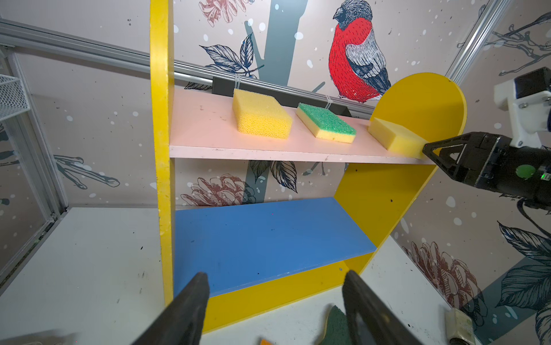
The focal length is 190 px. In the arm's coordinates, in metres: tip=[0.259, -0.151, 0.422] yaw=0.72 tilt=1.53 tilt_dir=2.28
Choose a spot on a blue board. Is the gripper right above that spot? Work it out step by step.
Blue board: pixel (268, 239)
Where the gripper would land: below the picture
Gap right in the picture ≈ 0.058 m
Gap up in the picture ≈ 0.269 m
Picture right, in the arm's axes = (cos(yaw), sin(yaw)) = (cos(0.72), sin(0.72)) = (0.752, 0.659)
Picture up, in the arm's axes = (-sin(yaw), cos(yaw)) = (-0.659, 0.752)
Move = gap right · picture right + gap up · picture up = 0.058 · (0.752, 0.659) + 0.269 · (-0.659, 0.752) = (-0.134, 0.241) m
New position = tip + move = (0.259, -0.151) + (-0.134, 0.241) = (0.125, 0.090) m
Length of the move = √((-0.134)² + 0.241²) = 0.276 m
Lined up (within 0.02 m)? 0.276 ≥ 0.02, so no
